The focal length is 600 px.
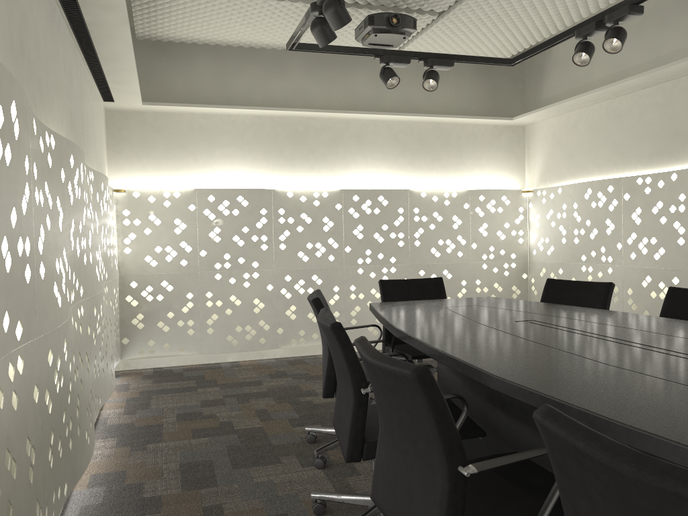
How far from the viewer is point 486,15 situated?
404 centimetres

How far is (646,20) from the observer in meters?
4.20

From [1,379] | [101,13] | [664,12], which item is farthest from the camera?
[664,12]

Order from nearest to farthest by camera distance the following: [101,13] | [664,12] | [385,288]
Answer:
[101,13] → [385,288] → [664,12]

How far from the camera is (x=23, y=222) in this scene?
5.02 ft

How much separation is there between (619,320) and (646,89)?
2515 millimetres

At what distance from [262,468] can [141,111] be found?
3134mm

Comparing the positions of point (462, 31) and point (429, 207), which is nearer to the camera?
point (462, 31)

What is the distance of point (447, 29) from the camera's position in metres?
4.29

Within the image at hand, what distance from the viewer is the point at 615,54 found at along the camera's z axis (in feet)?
14.7

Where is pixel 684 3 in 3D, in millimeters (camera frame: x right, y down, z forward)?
(2223, -1661, 3893)

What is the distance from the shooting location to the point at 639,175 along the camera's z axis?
423 centimetres

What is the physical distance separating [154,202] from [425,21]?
2.40 meters

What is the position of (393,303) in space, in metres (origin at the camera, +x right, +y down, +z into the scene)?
(0.26, 0.24, 3.18)

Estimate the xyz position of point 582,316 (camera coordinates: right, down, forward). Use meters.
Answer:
(1.02, 0.25, 2.55)

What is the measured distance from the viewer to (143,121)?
4.66 metres

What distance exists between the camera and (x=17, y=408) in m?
1.46

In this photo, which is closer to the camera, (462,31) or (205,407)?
(205,407)

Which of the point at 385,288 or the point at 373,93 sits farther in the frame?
the point at 373,93

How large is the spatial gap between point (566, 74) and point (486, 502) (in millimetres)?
4484

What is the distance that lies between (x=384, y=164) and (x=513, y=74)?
5.12 feet

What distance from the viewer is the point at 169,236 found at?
15.1ft

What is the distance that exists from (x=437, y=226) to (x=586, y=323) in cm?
295
